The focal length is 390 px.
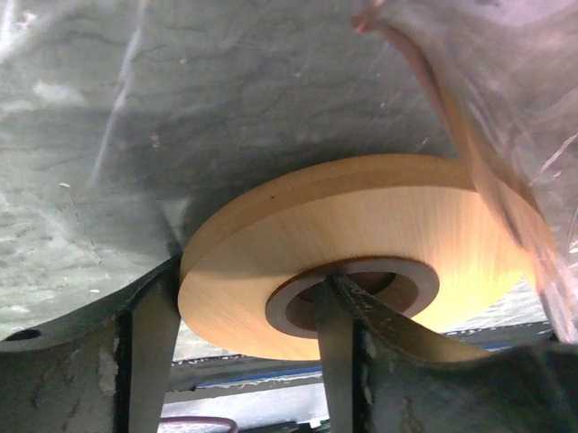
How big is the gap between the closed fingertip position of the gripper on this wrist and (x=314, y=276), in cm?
3.4

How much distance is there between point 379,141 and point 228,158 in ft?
0.140

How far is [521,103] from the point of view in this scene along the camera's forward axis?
109 mm

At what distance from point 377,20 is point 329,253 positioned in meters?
0.064

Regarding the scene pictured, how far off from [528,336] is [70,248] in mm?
422

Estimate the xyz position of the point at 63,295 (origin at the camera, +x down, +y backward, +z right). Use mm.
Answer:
(32, -152, -92)

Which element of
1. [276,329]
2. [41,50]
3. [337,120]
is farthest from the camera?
[276,329]

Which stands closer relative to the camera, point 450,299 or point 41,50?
point 41,50

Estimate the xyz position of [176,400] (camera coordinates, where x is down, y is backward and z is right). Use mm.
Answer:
(164, -338, -100)

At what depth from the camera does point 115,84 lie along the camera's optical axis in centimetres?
8.0

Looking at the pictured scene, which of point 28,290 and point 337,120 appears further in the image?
point 28,290

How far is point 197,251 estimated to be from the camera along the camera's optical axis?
118mm

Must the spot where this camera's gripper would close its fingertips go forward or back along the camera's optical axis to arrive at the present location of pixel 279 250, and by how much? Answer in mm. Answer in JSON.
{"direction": "back", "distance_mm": 33}

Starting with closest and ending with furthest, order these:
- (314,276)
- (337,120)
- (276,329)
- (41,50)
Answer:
(41,50)
(337,120)
(314,276)
(276,329)

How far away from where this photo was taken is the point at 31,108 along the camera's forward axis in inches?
3.16

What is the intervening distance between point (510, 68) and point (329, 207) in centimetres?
5.5

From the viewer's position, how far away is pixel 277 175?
0.380 ft

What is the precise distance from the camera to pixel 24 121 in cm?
8.2

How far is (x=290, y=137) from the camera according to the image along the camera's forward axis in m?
0.104

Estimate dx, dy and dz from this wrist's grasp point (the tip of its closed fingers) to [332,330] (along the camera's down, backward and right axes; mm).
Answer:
(12, 43, 28)

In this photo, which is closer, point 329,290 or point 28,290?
point 329,290

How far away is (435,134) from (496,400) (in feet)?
0.288

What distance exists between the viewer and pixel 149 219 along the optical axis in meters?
0.121

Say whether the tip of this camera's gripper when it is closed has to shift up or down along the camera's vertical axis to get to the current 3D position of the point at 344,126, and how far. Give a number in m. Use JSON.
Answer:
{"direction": "up", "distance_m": 0.042}

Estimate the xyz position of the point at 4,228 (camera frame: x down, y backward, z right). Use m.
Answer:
(0.004, -0.111, -0.086)

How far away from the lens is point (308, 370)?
33.5 centimetres
